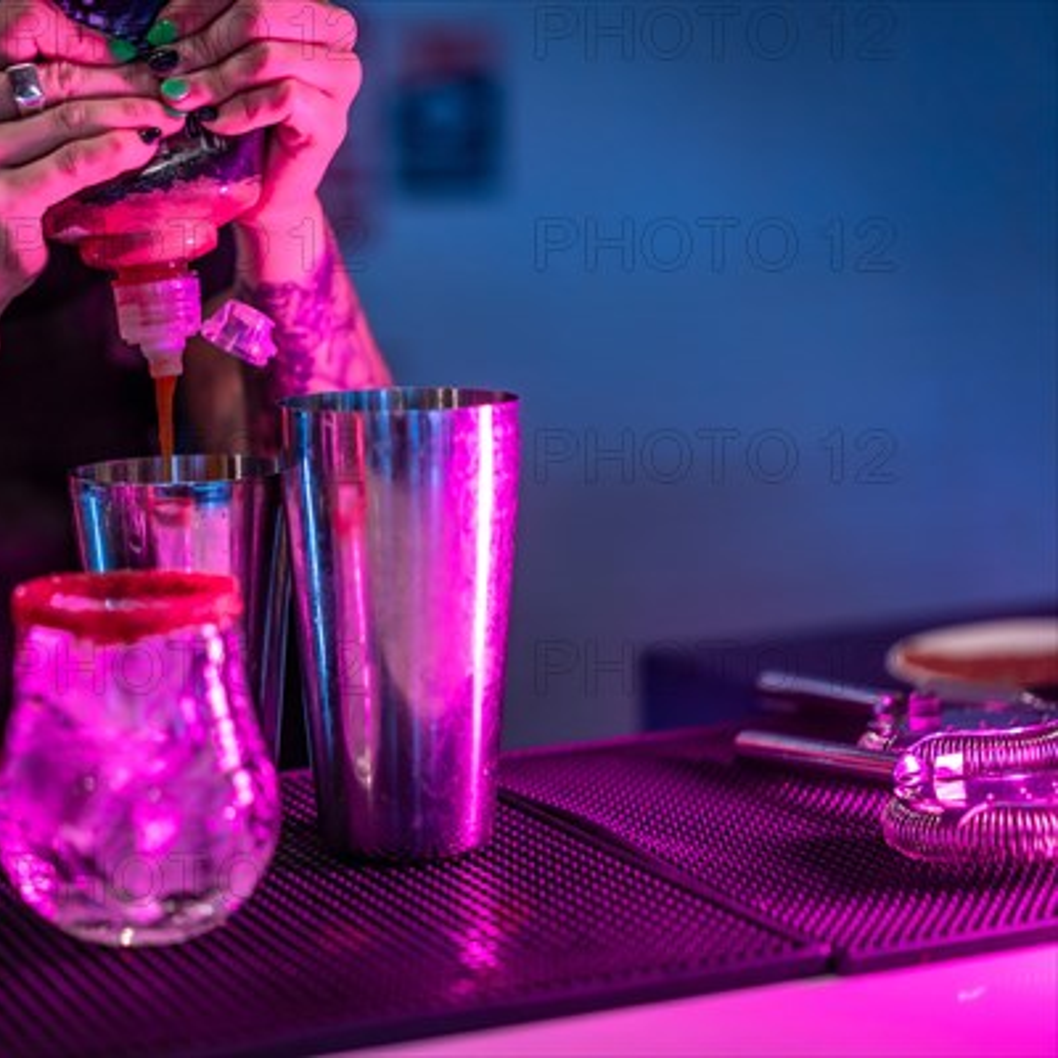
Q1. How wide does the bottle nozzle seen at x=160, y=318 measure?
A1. approx. 1.3 inches

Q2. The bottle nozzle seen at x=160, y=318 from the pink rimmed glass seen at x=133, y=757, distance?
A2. approx. 8.9 inches

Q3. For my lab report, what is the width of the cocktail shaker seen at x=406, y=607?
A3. approx. 3.0 inches

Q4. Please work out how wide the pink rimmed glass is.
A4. approx. 3.5 inches

